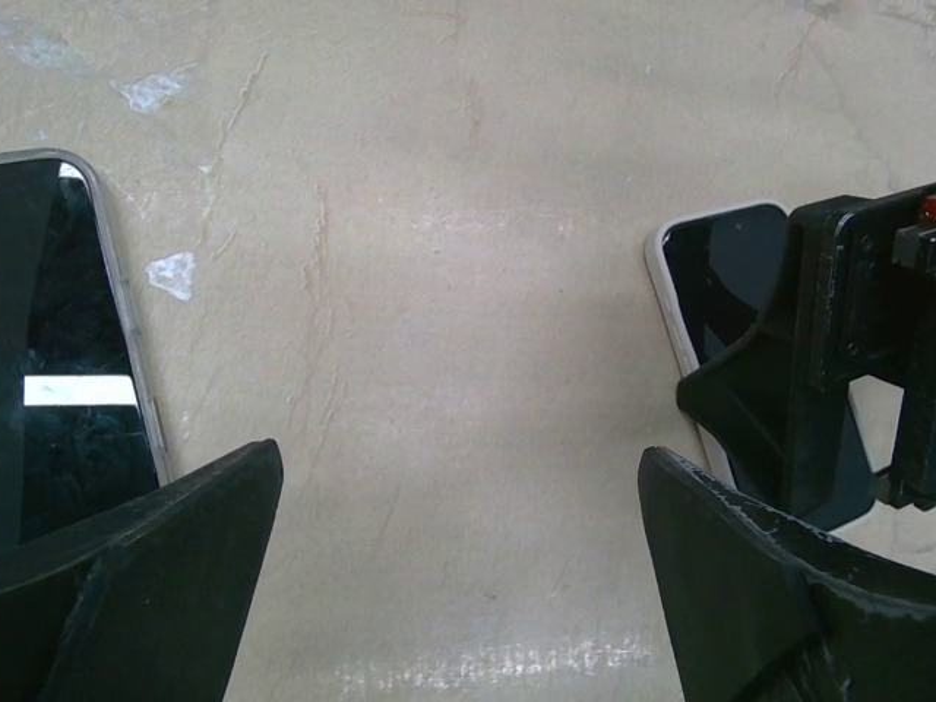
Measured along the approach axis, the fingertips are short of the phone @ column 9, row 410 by 3.8 centimeters.
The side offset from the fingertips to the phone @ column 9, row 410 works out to 14.4 centimeters left.
